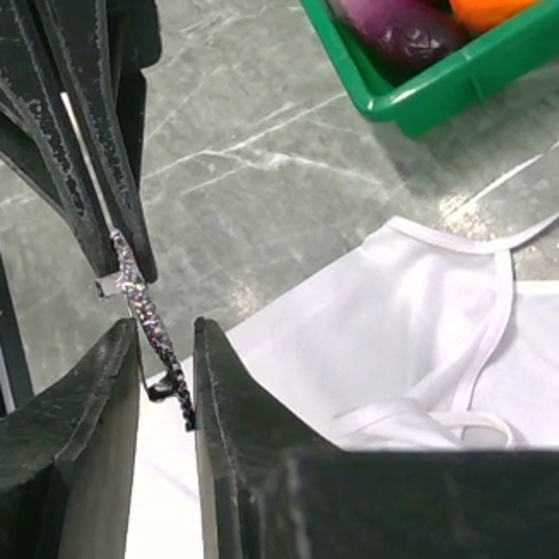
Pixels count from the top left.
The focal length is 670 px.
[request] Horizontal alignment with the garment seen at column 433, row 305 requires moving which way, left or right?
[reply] right
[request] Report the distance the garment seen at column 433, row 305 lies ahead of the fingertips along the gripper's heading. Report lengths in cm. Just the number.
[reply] 14.1
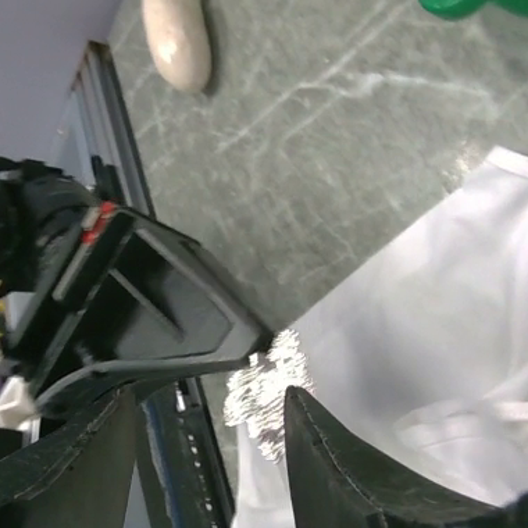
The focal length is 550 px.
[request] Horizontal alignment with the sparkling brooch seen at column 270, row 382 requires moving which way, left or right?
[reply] right
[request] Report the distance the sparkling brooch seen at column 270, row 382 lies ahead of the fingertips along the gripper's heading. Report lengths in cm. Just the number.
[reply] 2.3
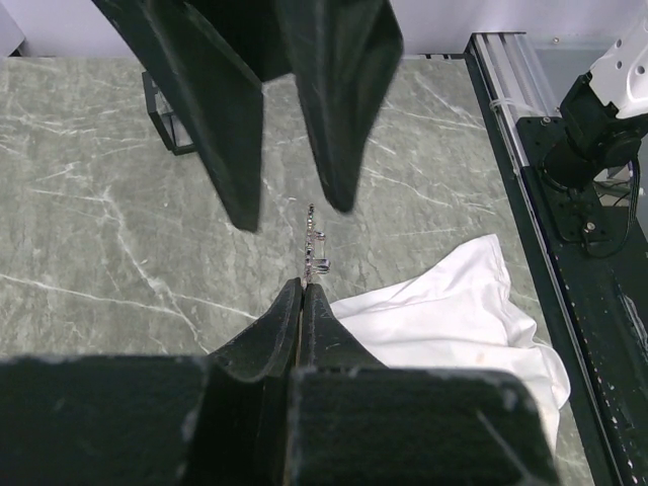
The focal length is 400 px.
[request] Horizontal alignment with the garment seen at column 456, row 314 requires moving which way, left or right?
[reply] right
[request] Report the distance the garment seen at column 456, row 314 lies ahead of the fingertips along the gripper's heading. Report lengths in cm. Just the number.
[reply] 13.4
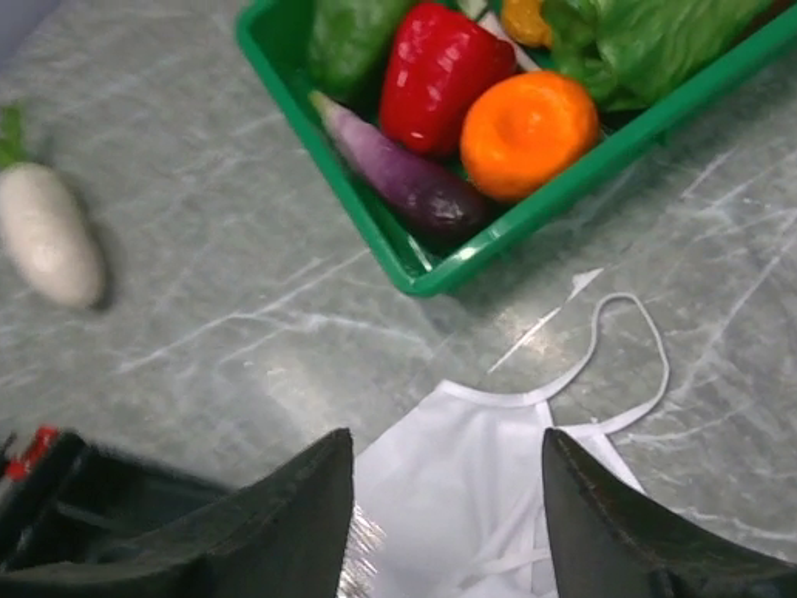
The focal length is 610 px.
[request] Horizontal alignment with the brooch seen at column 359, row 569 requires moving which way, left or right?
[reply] left
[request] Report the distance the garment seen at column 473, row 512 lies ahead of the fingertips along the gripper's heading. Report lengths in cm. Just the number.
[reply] 9.4
